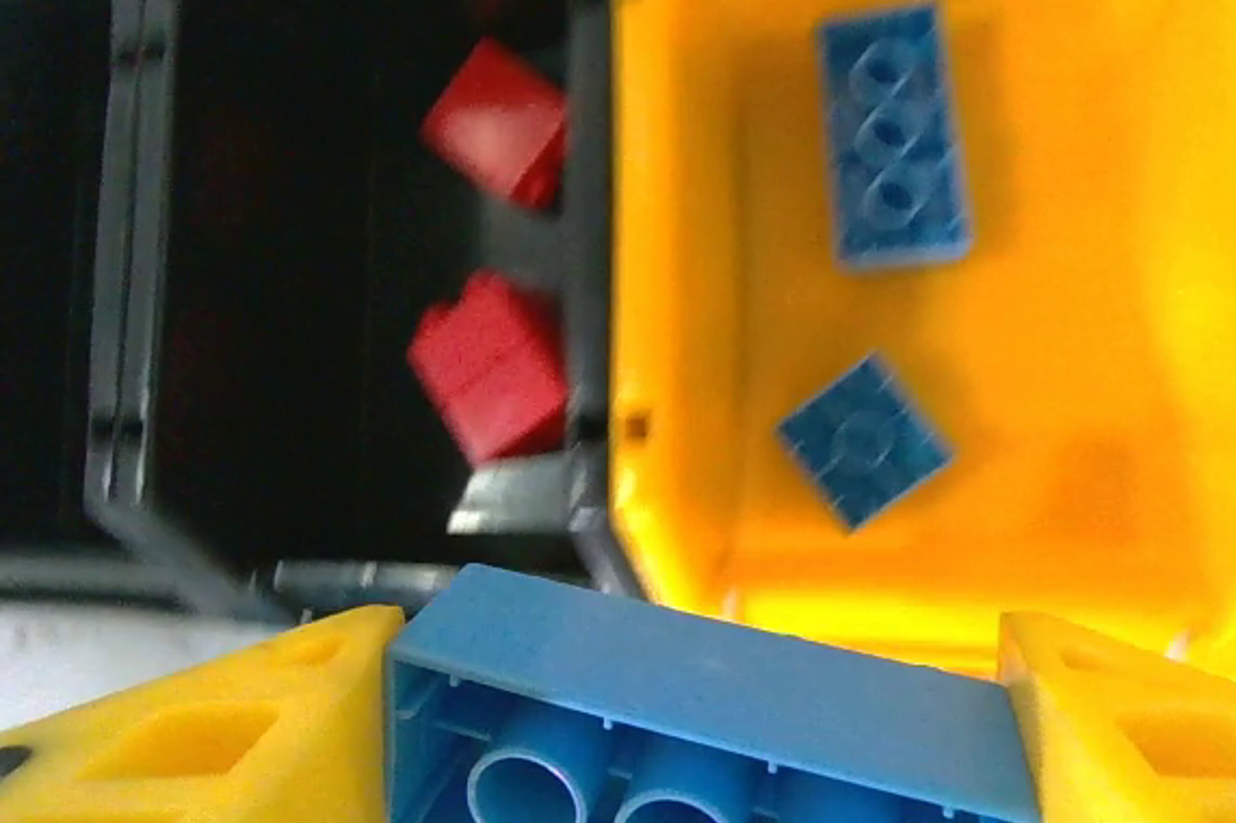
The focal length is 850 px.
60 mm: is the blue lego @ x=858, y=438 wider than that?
nope

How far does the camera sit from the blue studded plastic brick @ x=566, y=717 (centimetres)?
The depth is 8.9 cm.

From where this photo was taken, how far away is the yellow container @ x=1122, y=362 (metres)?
Roughly 0.211 m.

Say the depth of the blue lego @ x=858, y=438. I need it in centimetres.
The depth is 20.8 cm.

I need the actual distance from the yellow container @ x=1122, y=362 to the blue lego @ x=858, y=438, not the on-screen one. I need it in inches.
Roughly 2.7 in.

